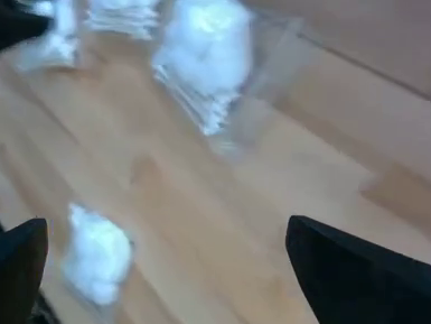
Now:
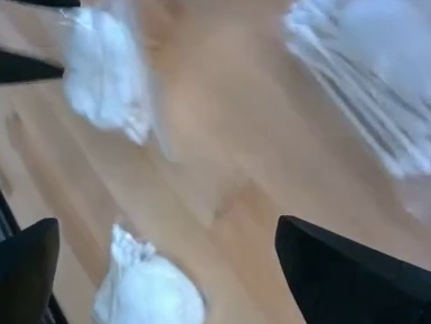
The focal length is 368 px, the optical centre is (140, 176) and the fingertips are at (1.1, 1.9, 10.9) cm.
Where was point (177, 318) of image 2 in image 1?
[113, 253]
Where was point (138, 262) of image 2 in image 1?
[86, 222]
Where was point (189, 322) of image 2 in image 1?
[121, 255]
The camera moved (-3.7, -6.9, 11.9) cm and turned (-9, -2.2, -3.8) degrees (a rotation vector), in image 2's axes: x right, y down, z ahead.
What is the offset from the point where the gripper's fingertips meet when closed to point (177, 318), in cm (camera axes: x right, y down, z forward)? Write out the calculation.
Same point in image 1: (113, 253)
Lens distortion: small
Without the rotation = (113, 253) rotated by (9, 2.2, 3.8) degrees = (125, 193)
Shift in y = 193 - 318 = -125 px
Pixels from centre = 193 - 176 = 17 px
Depth = (focal length × move down - pixels from centre × move ahead) / shift = (368 × (-6.9) - 17 × 11.9) / (-125) = (-2539.2 - 202.3) / (-125) = -2741.5 / (-125) = 21.9 cm
Right of the camera = (x - centre x) × depth / focal length = (177 - 140) × 21.9 / 368 = 2.2 cm
Down from the camera = (y - centre y) × depth / focal length = (318 - 176) × 21.9 / 368 = 8.5 cm
Offset = (right, down, depth) - fingertips = (2.2, 8.5, 21.9) - (1.1, 1.9, 10.9) = (1.1, 6.6, 11.0) cm
Would closing now pinch that exact spot? no
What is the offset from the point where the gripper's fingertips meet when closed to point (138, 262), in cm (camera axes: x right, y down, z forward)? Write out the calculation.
Same point in image 1: (86, 222)
Lens distortion: small
Without the rotation = (86, 222) rotated by (9, 2.2, 3.8) degrees = (100, 161)
Shift in y = 161 - 262 = -101 px
Pixels from centre = 161 - 176 = -15 px
Depth = (focal length × move down - pixels from centre × move ahead) / shift = (368 × (-6.9) - (-15) × 11.9) / (-101) = (-2539.2 - (-178.5)) / (-101) = -2360.7 / (-101) = 23.4 cm
Right of the camera = (x - centre x) × depth / focal length = (138 - 140) × 23.4 / 368 = -0.1 cm
Down from the camera = (y - centre y) × depth / focal length = (262 - 176) × 23.4 / 368 = 5.5 cm
Offset = (right, down, depth) - fingertips = (-0.1, 5.5, 23.4) - (1.1, 1.9, 10.9) = (-1.2, 3.6, 12.5) cm
Would closing now pinch that exact spot? no
